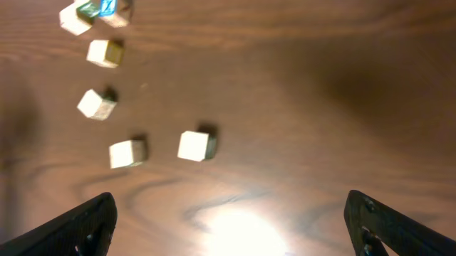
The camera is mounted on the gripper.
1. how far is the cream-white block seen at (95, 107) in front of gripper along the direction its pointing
About 23.6 cm
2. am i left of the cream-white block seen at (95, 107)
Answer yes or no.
No
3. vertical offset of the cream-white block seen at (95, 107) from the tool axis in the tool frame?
Down 3.9 cm
